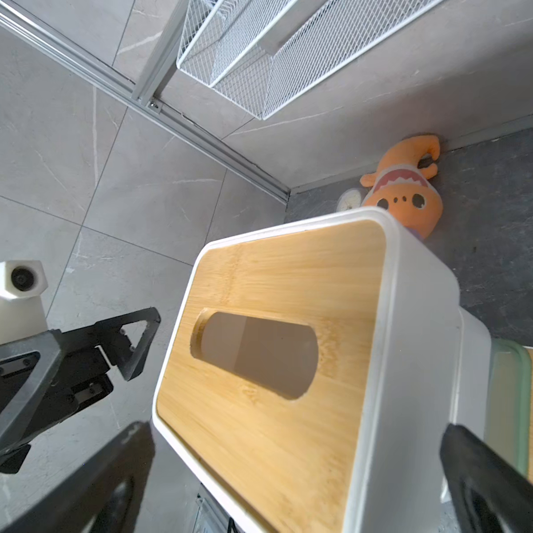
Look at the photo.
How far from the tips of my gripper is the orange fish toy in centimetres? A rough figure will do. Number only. 42
